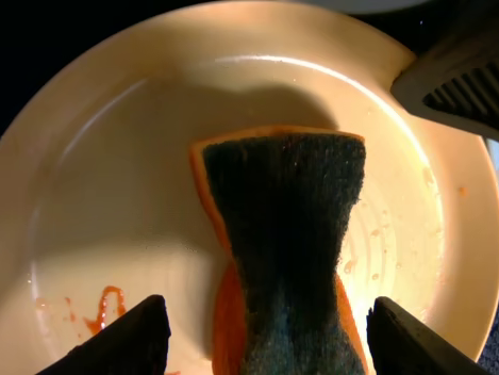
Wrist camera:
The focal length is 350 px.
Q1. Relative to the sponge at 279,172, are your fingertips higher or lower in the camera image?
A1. lower

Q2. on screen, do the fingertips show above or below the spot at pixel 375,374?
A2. above

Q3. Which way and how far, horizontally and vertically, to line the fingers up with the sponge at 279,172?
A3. right: 0.4 cm; up: 3.5 cm

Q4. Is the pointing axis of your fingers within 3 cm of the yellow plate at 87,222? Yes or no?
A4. no

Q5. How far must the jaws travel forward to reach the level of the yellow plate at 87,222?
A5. approximately 3.0 cm

